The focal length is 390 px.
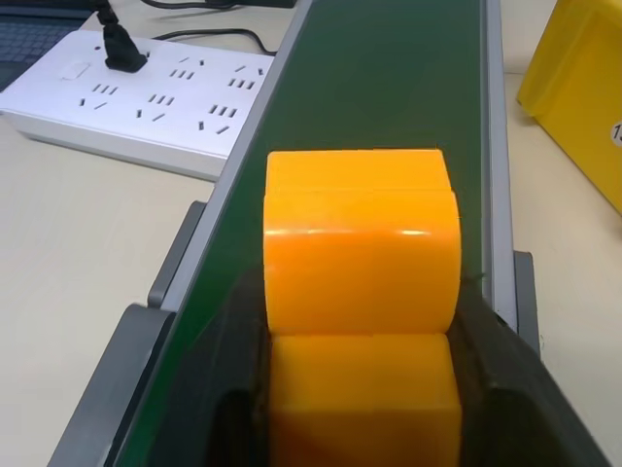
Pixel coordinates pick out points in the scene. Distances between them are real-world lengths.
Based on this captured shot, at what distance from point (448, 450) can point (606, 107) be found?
0.189 meters

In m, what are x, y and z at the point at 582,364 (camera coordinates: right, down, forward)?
(0.111, 0.053, 0.155)

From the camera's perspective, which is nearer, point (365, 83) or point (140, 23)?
point (365, 83)

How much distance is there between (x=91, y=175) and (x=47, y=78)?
0.272 ft

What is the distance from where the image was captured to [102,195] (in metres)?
0.230

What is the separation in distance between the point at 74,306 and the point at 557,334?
0.736 feet

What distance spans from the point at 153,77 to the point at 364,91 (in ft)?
0.536

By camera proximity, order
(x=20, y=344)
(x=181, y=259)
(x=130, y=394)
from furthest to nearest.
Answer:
(x=20, y=344), (x=181, y=259), (x=130, y=394)

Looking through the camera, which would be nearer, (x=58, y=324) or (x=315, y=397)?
(x=315, y=397)

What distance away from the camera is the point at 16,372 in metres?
0.172

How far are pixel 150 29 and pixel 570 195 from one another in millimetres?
349

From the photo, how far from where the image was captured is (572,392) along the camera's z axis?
0.149 meters

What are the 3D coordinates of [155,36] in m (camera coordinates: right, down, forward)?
(-0.134, -0.172, 0.328)

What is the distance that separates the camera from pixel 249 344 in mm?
63

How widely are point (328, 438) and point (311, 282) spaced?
0.027 m

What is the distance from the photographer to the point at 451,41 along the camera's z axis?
0.560 ft

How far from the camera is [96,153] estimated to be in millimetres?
247

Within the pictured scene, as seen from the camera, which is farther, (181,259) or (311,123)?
(311,123)

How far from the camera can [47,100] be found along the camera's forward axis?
245mm

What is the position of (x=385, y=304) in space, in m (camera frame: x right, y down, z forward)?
(0.013, 0.012, 0.068)

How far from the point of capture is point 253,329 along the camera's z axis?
2.66 inches

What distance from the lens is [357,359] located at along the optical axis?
0.223 feet

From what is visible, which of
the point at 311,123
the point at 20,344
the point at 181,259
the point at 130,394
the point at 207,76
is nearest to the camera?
the point at 130,394
